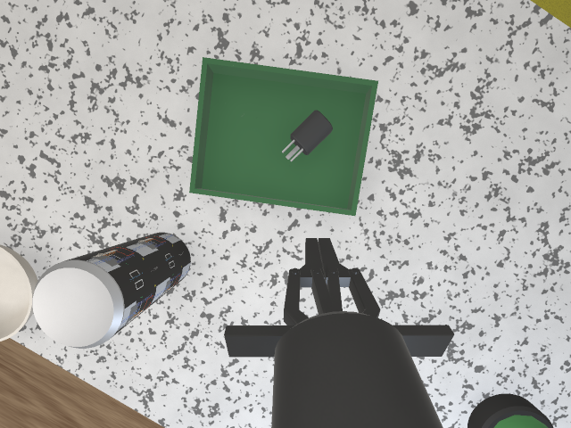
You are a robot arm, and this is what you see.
Identify whether the can is left or right of the gripper in the image. Reply in plain English.
From what I can see, left.
How far should the fingers shift up or down, in the wrist frame, to be in line with the tray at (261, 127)? Reply in plain English.
You need 3 inches up.
The tray, left or right of the fingertips, and how much? Reply in plain English.
Probably 2 inches left.
From the fingertips, how would one move along the gripper's axes to arrive at the charger? Reply in plain English.
0 inches left, 3 inches up and 3 inches forward in the gripper frame.
